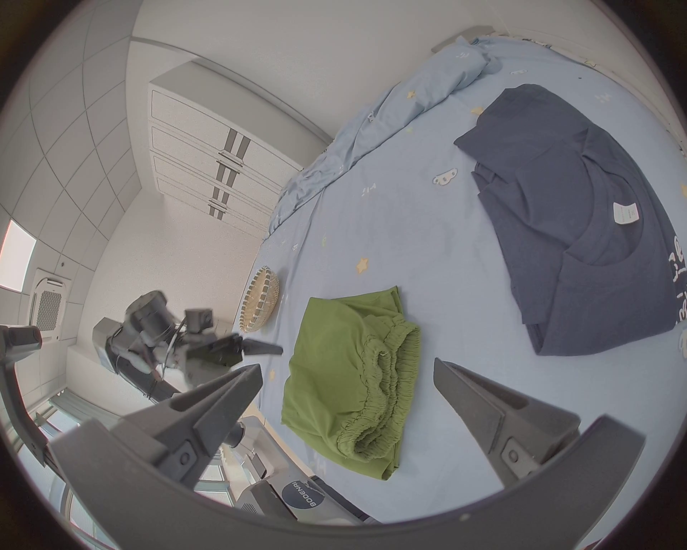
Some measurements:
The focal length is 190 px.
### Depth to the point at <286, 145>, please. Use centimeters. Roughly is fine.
124 cm

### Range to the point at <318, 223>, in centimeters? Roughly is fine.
66 cm

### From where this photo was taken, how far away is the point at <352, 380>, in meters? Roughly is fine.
0.26 m

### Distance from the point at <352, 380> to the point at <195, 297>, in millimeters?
3459 mm

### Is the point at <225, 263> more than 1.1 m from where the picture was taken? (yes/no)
Yes

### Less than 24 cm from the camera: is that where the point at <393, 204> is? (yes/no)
No

